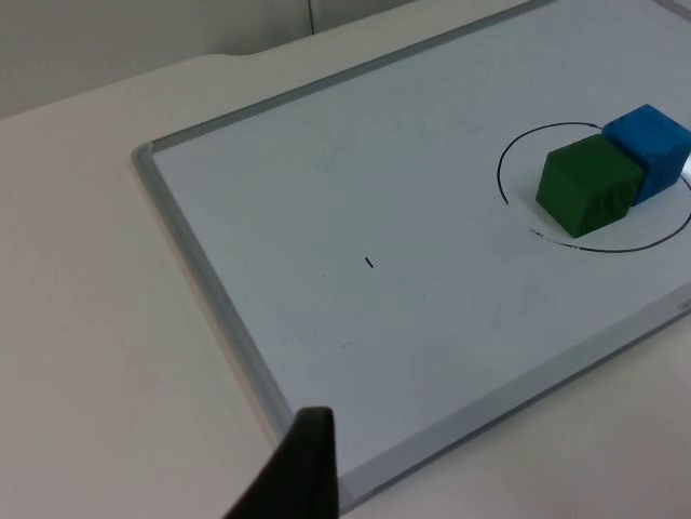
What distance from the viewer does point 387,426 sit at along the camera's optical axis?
1.375 ft

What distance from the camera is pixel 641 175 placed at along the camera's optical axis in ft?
1.59

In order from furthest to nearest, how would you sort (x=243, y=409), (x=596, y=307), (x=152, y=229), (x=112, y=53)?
1. (x=112, y=53)
2. (x=152, y=229)
3. (x=596, y=307)
4. (x=243, y=409)

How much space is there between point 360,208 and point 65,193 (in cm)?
26.1

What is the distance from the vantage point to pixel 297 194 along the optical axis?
0.56 meters

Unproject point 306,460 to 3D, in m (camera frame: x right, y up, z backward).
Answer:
(-0.006, -0.027, -0.097)

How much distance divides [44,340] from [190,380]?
0.385 feet

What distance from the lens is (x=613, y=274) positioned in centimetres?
48.6

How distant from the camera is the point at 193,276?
0.51 metres

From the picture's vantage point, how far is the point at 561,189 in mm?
497

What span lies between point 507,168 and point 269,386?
0.919ft

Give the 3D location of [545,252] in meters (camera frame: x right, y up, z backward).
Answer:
(0.149, 0.014, -0.503)

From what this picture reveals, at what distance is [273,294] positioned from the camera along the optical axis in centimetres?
49.4

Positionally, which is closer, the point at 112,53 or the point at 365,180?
the point at 365,180

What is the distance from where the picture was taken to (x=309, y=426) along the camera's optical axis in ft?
0.36

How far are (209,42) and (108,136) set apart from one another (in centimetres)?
16.8

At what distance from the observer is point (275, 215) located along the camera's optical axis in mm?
549

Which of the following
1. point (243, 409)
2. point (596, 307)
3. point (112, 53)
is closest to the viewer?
point (243, 409)

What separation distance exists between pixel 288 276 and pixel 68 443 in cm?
18.7

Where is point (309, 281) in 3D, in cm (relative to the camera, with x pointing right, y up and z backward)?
(-3.1, -0.8, -50.0)

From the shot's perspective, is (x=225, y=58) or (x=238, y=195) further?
(x=225, y=58)

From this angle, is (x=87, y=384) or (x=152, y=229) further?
(x=152, y=229)
